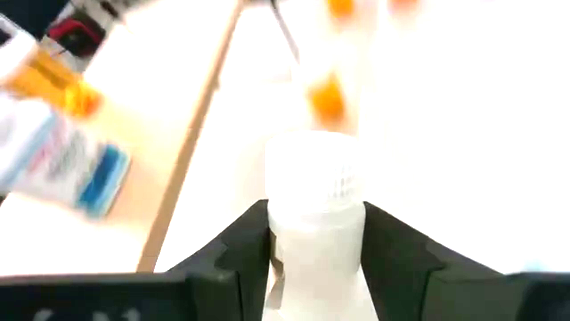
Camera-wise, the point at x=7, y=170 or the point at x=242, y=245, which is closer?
It looks like the point at x=242, y=245 is nearer.
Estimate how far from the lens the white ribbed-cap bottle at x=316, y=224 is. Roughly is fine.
Somewhere near 3 inches.
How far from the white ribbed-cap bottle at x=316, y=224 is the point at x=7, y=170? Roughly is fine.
That's roughly 6 inches.
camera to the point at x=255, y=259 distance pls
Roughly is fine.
Depth: 3 inches.
